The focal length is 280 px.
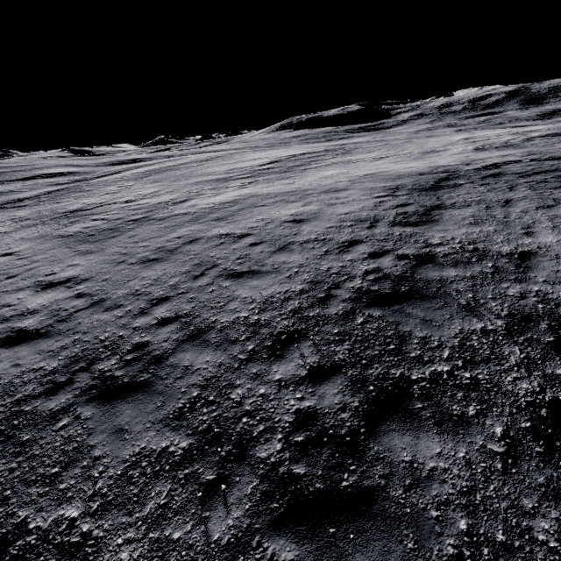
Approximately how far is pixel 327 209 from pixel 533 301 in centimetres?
779

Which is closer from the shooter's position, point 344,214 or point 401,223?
point 401,223

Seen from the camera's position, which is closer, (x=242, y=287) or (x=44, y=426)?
(x=44, y=426)

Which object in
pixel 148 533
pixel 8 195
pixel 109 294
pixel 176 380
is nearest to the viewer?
pixel 148 533

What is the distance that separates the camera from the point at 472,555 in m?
2.93

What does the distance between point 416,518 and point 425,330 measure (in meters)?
3.02

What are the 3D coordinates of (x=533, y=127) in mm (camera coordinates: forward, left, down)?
(29953, -27005, -16334)

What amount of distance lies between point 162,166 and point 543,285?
46.0 meters

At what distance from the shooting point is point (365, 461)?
3.77 metres

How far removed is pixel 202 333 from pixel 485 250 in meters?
7.21

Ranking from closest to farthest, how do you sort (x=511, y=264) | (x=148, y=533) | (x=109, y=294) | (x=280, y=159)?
1. (x=148, y=533)
2. (x=511, y=264)
3. (x=109, y=294)
4. (x=280, y=159)

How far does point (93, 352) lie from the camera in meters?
6.43

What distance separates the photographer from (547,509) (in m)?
3.11

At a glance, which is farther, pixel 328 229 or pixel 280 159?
pixel 280 159

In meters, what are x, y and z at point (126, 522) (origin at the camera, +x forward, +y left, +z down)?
(3.62, 1.99, 3.13)

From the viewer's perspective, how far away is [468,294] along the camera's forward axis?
593cm

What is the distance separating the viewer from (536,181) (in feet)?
35.8

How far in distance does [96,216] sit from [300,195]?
1405cm

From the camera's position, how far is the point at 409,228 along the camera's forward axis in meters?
8.88

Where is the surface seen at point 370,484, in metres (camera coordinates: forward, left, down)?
(3.56, -1.14, 2.58)

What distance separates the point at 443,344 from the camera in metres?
5.04

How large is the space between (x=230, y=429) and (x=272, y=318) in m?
2.49

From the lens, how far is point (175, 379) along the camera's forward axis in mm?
5391
